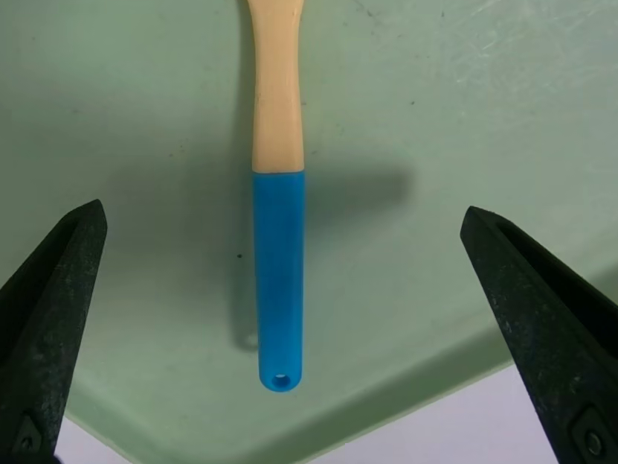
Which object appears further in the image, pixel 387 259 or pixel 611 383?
pixel 387 259

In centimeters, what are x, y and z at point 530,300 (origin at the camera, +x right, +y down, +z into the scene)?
(4.2, 1.3, 9.8)

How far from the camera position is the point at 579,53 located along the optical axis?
0.137m

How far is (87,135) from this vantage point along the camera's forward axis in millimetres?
129

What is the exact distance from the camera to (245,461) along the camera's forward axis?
20.2 cm

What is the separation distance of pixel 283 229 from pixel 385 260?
44 mm

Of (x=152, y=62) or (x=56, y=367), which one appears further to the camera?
(x=152, y=62)

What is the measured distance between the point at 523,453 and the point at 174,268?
0.176 metres

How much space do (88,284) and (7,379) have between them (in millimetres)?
39

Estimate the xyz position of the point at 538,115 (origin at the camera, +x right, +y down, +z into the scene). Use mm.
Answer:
(64, -33, 144)

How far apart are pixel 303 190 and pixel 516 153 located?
0.065 m

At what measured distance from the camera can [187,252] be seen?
0.497 ft

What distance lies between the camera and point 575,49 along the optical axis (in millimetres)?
137

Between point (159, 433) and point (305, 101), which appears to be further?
point (159, 433)

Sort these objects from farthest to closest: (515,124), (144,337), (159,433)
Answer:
1. (159,433)
2. (144,337)
3. (515,124)

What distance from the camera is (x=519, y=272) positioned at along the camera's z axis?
0.102 metres

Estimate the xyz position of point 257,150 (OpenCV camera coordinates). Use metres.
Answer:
(-0.014, -0.022, 0.127)

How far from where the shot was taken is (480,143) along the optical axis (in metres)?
0.146

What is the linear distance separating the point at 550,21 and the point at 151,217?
122 millimetres

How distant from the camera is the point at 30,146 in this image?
12.9cm

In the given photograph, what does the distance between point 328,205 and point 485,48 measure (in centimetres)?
5.9

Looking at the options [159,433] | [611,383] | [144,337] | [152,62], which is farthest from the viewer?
[159,433]

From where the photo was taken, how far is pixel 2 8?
0.111 meters
